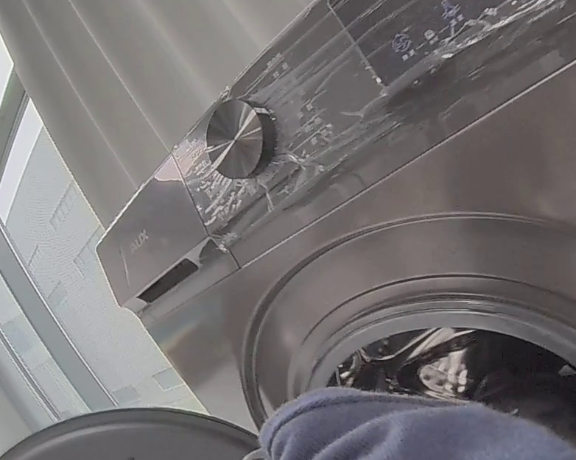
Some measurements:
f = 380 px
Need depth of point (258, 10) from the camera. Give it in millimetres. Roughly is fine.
Around 771 mm
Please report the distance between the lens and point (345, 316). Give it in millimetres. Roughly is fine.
Around 315 mm
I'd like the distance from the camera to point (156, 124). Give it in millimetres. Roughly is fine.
Around 1000 mm
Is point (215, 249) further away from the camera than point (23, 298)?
No
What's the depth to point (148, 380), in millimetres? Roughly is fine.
Around 2047 mm
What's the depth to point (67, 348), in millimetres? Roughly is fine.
Around 2306 mm
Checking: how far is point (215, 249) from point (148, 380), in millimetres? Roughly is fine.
Around 2052 mm
